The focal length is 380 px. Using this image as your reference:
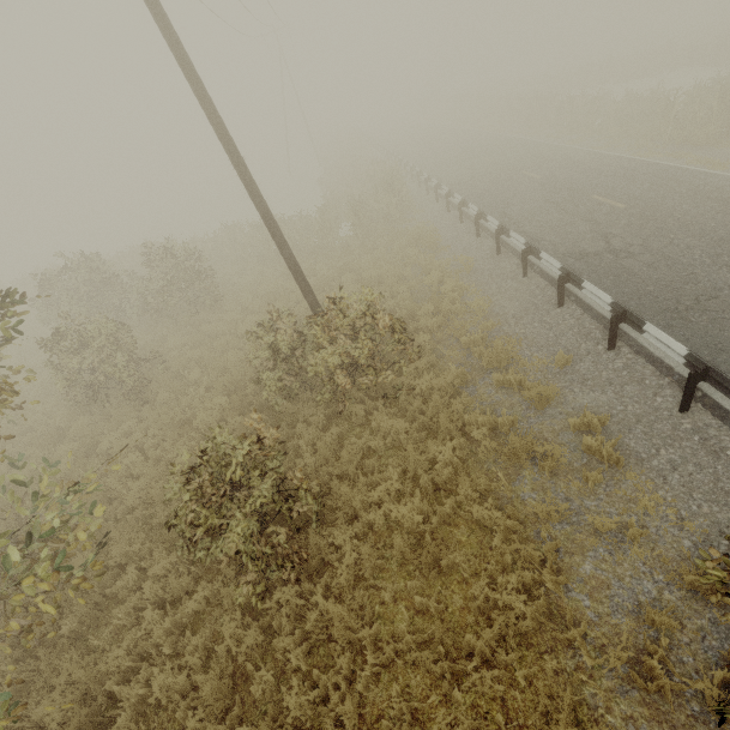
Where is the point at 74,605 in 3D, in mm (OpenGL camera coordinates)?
(-5037, -4191, -6636)

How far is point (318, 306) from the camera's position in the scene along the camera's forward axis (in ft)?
32.0

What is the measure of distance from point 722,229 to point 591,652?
10963 mm

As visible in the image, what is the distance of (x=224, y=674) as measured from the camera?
4929mm

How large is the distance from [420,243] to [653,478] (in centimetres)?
1217

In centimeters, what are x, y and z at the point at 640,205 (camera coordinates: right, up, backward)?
(881, 508, -1227)

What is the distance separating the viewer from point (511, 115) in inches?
1208

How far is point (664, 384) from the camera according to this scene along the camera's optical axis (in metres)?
6.87

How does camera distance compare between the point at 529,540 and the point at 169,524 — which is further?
the point at 529,540

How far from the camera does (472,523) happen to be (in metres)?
6.06

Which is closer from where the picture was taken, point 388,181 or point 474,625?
point 474,625

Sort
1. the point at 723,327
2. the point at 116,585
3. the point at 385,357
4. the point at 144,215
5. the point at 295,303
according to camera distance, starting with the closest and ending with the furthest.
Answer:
1. the point at 116,585
2. the point at 723,327
3. the point at 385,357
4. the point at 295,303
5. the point at 144,215

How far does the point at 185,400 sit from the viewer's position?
35.2 ft

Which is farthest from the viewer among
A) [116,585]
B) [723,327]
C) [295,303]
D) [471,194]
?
[471,194]

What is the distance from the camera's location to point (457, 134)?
32.5 metres

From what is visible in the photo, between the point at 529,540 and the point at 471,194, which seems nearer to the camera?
the point at 529,540

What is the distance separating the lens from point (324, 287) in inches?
587

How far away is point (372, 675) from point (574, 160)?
21.4 meters

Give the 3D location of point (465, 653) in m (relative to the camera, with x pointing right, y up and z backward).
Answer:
(1.27, -3.63, -4.76)

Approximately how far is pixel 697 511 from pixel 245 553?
20.1ft
